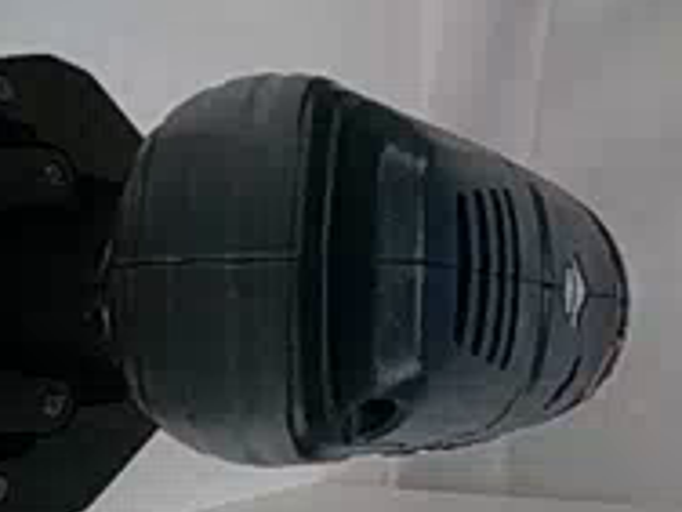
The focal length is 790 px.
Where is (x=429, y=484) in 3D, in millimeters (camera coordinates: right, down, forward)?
(93, 238, 803)

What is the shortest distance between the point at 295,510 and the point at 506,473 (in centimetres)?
44.7

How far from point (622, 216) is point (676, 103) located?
147mm

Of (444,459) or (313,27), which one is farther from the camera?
(444,459)

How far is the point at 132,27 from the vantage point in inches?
12.98

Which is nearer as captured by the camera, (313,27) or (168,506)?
(168,506)

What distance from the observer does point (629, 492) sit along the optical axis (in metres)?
0.751

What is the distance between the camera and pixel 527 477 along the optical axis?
0.780 meters

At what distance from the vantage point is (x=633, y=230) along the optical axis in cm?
81.1

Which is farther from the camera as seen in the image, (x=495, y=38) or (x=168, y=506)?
(x=495, y=38)

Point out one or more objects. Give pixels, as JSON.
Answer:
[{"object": "drill", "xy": [458, 274]}]

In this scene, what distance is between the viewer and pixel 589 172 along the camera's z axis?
839 mm

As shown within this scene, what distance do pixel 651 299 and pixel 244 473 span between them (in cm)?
52.0

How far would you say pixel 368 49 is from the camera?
67.0cm

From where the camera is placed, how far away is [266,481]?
0.472 meters

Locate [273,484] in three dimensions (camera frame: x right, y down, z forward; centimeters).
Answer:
(-3.8, 13.7, 48.0)

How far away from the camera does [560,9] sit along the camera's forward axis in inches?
35.22

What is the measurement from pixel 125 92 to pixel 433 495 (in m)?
0.303
